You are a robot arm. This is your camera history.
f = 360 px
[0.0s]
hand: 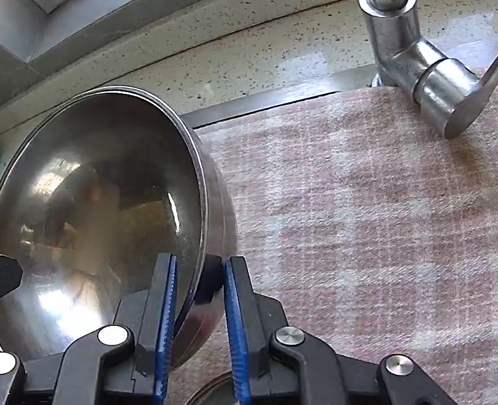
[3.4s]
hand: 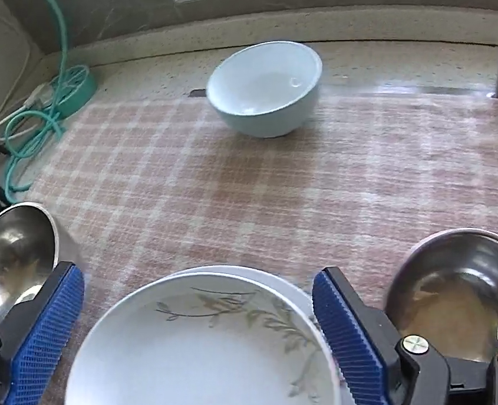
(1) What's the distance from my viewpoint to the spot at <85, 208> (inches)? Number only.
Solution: 14.7
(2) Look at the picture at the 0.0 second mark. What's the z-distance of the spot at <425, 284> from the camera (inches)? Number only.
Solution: 7.5
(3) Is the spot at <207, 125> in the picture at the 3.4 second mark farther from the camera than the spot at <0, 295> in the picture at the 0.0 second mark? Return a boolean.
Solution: true
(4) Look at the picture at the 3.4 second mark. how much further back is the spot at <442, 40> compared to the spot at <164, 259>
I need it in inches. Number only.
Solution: 3.4
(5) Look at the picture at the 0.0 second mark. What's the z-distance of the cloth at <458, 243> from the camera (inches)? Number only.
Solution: 7.5
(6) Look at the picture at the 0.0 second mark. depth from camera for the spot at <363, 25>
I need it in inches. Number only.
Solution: 12.0
